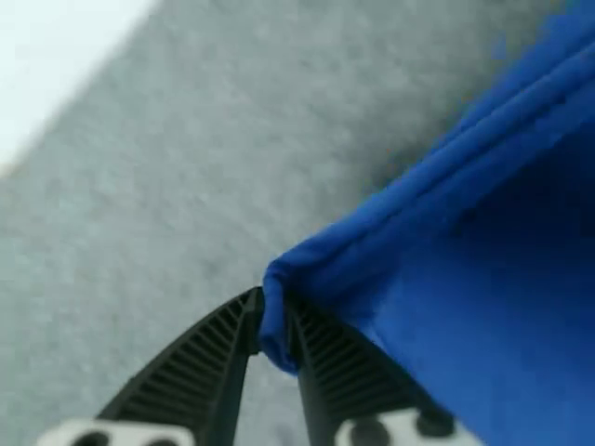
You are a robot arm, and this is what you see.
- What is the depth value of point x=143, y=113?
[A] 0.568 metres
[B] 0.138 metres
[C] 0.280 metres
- C
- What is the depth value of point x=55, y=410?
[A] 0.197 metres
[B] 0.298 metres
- B
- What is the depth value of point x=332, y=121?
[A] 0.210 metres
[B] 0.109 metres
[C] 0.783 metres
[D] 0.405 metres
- A
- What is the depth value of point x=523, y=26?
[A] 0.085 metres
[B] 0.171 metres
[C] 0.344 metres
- B
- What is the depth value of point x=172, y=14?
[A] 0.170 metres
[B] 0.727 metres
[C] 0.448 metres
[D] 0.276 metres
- D
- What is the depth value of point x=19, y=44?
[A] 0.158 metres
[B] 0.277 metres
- B
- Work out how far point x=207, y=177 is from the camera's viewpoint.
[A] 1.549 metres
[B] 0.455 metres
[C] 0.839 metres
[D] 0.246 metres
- D
